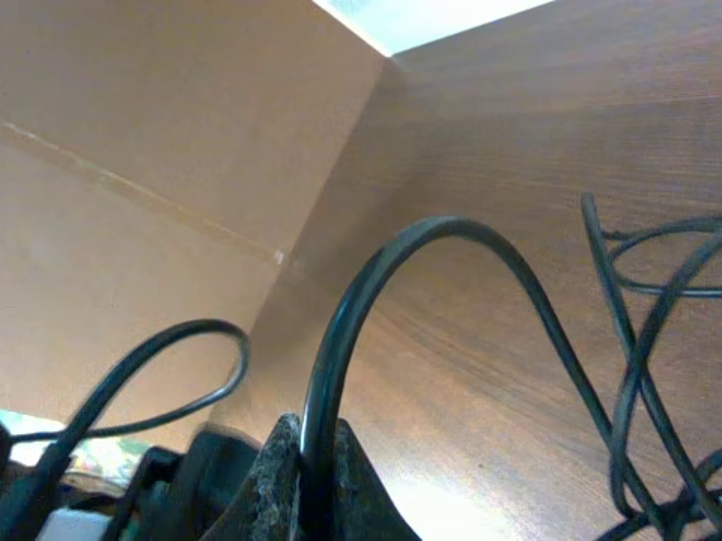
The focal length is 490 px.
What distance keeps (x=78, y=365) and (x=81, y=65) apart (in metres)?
0.474

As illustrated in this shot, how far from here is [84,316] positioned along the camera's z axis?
759 mm

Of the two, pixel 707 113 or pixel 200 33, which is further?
pixel 200 33

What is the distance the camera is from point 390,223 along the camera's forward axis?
65.0 centimetres

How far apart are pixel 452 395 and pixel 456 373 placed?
21mm

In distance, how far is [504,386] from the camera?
40.9 cm

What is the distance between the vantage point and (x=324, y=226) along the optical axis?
817 millimetres

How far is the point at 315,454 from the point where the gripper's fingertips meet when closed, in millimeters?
17

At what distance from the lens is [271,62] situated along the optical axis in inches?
32.03

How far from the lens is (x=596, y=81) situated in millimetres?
467

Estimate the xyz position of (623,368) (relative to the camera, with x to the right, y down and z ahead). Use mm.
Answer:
(175, 66, 341)

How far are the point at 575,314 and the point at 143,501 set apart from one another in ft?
1.095

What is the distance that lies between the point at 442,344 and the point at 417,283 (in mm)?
94

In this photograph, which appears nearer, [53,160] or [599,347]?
[599,347]

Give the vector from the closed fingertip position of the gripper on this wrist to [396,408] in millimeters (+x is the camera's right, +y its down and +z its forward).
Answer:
(43, 104, 403)

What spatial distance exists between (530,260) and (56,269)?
686 millimetres

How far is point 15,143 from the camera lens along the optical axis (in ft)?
2.184

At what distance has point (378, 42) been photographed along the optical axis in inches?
34.19

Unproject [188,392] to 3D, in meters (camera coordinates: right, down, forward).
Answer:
(-0.317, 0.225, 0.872)

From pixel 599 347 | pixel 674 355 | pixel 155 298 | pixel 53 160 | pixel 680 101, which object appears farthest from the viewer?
pixel 155 298

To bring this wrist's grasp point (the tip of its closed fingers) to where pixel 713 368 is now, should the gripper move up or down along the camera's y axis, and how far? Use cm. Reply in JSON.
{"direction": "down", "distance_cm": 2.3}

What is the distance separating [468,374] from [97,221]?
2.021 ft

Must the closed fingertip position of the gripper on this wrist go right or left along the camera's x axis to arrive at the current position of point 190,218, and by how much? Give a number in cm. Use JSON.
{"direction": "left", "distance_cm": 28.2}

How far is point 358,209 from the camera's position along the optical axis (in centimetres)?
74.0

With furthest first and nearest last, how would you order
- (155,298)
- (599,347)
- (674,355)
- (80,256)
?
1. (155,298)
2. (80,256)
3. (599,347)
4. (674,355)

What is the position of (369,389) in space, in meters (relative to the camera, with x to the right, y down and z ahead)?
(0.008, 0.133, 0.545)

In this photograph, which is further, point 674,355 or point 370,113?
point 370,113
